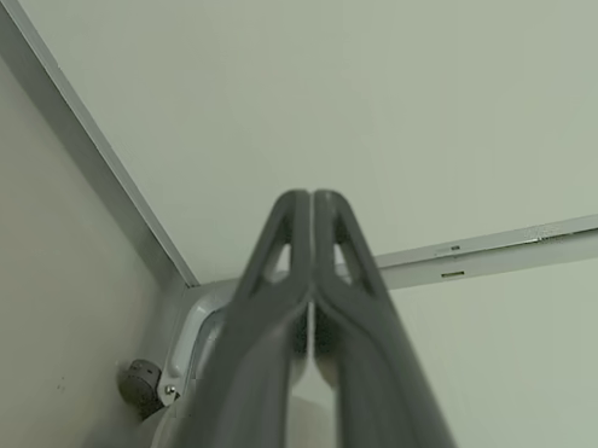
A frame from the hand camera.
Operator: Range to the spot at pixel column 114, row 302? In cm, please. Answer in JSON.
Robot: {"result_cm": 85.0}
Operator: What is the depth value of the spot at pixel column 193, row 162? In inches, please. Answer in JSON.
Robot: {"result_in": 30.8}
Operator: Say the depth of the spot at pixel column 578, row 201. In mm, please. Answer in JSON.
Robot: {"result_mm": 784}
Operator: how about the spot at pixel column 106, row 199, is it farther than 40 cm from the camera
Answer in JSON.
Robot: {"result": true}
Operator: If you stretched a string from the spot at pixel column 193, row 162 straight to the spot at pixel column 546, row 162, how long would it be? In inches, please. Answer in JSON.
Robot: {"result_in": 17.8}
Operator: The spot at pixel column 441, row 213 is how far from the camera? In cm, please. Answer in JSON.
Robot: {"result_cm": 81.5}
